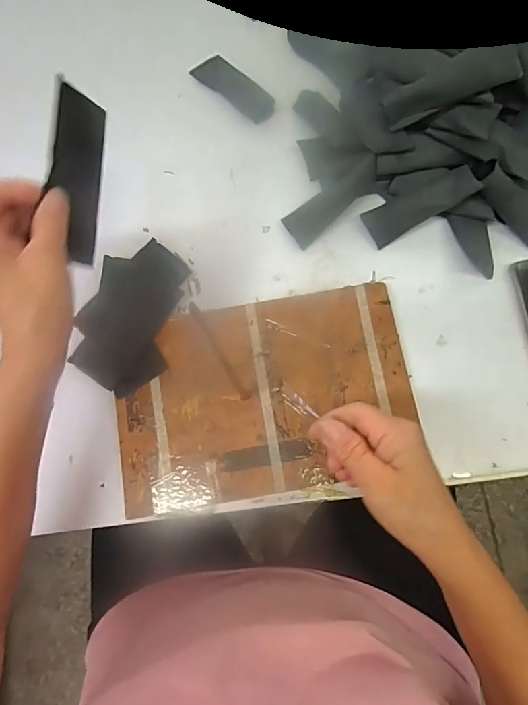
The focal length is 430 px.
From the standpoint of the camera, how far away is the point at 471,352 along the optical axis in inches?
16.41

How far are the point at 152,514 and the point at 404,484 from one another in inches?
9.25

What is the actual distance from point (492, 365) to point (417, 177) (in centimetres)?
19.6

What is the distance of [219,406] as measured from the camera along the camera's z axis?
39.9 centimetres

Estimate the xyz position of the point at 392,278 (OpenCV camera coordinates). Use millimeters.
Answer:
(131, -76, 435)

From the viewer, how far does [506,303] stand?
16.71 inches

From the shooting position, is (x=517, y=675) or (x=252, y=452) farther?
(x=252, y=452)

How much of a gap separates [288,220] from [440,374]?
219mm

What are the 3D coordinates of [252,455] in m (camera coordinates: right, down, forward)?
(-0.010, 0.093, 0.389)

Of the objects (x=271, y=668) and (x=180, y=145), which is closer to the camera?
(x=271, y=668)

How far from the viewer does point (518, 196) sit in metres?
0.42

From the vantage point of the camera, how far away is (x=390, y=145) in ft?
1.29

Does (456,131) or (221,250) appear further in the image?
(221,250)

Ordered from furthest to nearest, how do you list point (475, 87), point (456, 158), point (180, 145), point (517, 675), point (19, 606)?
point (19, 606)
point (180, 145)
point (456, 158)
point (475, 87)
point (517, 675)

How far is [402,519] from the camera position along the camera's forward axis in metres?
0.26

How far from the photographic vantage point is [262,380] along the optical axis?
1.320ft

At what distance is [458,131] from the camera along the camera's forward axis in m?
0.38

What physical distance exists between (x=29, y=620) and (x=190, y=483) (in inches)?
40.62

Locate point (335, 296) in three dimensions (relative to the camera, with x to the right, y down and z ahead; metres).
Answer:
(0.070, -0.054, 0.420)

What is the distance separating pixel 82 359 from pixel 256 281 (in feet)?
0.62

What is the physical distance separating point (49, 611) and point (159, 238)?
109.6 centimetres

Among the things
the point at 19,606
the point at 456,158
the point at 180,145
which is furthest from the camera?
the point at 19,606

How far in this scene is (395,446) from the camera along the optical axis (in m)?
0.28
